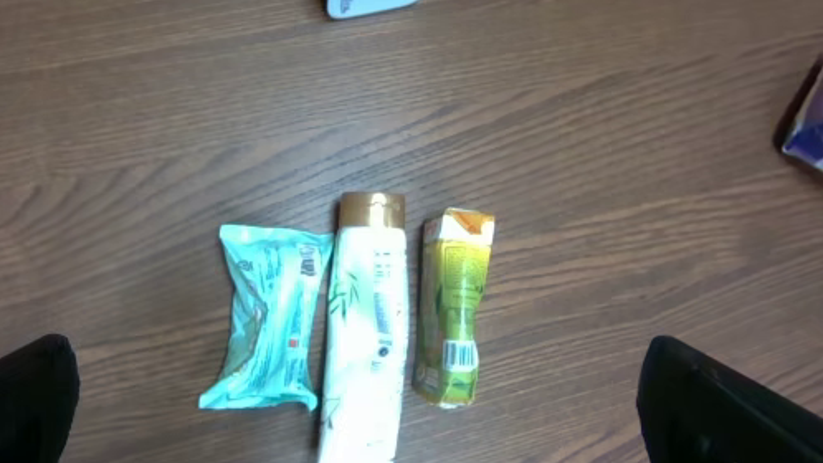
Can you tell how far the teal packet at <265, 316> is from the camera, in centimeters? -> 37.4
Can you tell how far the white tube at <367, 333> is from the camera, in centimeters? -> 36.8
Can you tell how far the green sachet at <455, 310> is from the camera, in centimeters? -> 36.4
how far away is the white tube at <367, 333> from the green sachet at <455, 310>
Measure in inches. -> 2.4
